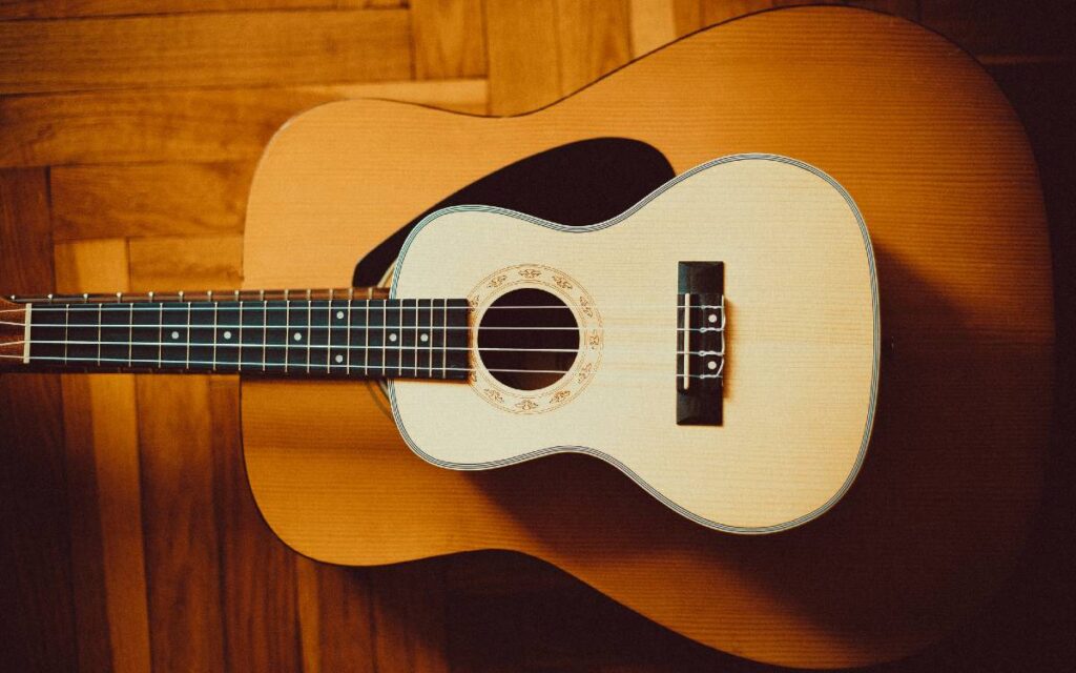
### Point x=58, y=142 closer than point x=148, y=341?
no

### Determine whether point x=942, y=174 or point x=1071, y=187 is closer to the camera.
Point x=942, y=174 is closer to the camera.

### Need depth of the guitar body from the camera.
47.4 cm, roughly.

### How far does the camera sit from the ukulele bridge?
Around 42.0 cm.

### Compute the norm of the vector from the guitar body at pixel x=591, y=505 to the ukulele bridge at pixel x=700, y=344.
That's roughly 13.1 cm.

### How far off is point x=58, y=142 from point x=942, y=174?
Just about 65.7 cm.

### What is the direct line distance between point x=1071, y=187 and point x=148, y=341?
About 66.1 cm.

